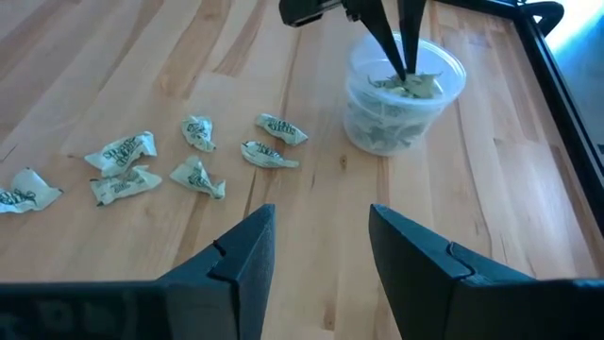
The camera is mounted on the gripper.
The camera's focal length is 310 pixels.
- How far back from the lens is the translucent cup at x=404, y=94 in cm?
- ~25.6cm
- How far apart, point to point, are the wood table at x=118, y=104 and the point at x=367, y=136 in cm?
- ~24.9cm
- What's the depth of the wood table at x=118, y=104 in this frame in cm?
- ~30.5cm
